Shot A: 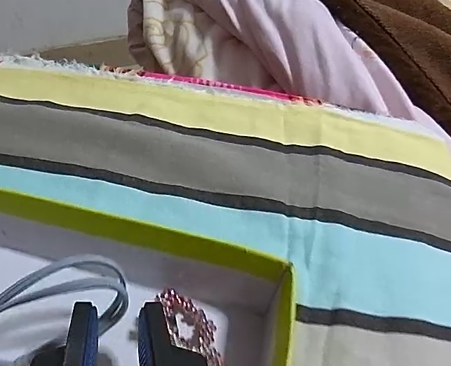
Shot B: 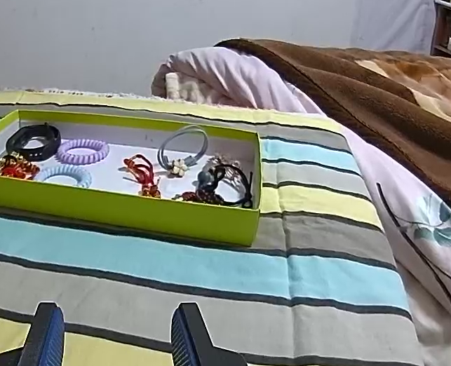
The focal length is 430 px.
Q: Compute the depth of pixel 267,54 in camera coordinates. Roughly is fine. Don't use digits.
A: Eight hundred thirty-three millimetres
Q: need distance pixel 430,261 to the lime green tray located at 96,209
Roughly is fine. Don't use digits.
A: Three hundred eighty millimetres
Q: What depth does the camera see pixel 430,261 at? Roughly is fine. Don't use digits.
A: Four hundred sixty-four millimetres
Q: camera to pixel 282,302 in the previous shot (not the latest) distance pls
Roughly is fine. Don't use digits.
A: One hundred forty millimetres
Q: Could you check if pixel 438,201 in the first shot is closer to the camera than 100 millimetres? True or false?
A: False
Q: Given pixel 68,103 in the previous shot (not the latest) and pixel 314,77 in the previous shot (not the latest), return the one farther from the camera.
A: Pixel 314,77 in the previous shot (not the latest)
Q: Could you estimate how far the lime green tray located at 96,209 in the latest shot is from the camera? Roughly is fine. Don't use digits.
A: Three hundred thirty-two millimetres
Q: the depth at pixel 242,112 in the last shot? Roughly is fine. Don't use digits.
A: Five hundred eighty-two millimetres
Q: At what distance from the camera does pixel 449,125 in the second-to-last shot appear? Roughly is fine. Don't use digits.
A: Three hundred eighty-three millimetres
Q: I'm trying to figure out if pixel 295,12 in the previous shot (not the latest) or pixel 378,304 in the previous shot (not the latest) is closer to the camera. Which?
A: Pixel 378,304 in the previous shot (not the latest)
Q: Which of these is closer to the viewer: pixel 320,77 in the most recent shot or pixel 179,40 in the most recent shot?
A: Pixel 320,77 in the most recent shot
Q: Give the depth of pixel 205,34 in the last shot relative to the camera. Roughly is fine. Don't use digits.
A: One thousand five hundred sixty-nine millimetres
